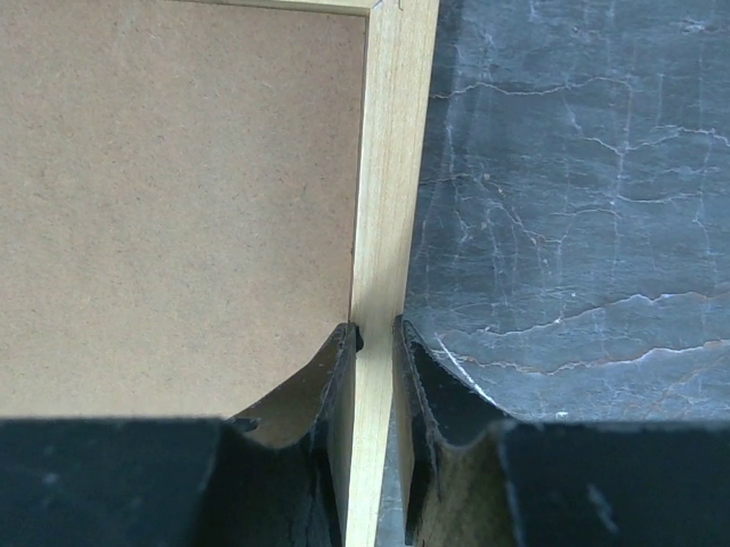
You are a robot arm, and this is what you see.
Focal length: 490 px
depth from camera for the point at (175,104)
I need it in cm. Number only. 13.5
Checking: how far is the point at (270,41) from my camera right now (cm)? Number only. 12.7
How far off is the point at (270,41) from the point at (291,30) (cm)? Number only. 0.6
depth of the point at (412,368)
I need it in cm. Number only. 10.1
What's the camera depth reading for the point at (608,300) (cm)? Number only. 15.1
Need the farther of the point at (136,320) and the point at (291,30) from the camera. point at (136,320)
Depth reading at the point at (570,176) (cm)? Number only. 13.6
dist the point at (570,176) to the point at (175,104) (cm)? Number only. 11.1
